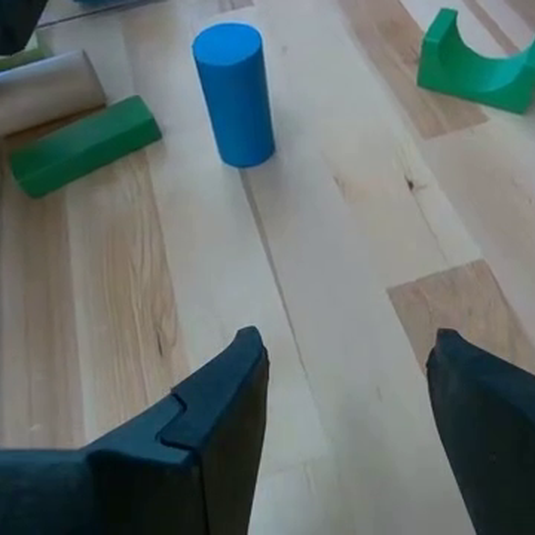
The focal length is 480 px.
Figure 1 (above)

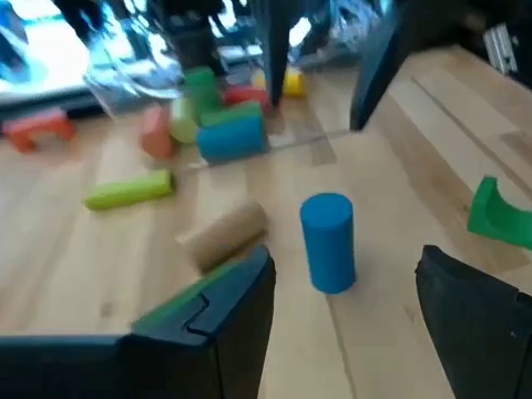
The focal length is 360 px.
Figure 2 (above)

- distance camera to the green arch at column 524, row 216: 24.2 cm
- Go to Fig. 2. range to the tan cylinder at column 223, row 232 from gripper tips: 15.7 cm
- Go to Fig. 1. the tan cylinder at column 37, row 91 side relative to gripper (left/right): left
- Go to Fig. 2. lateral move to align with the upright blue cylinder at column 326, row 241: left: 0.2 cm
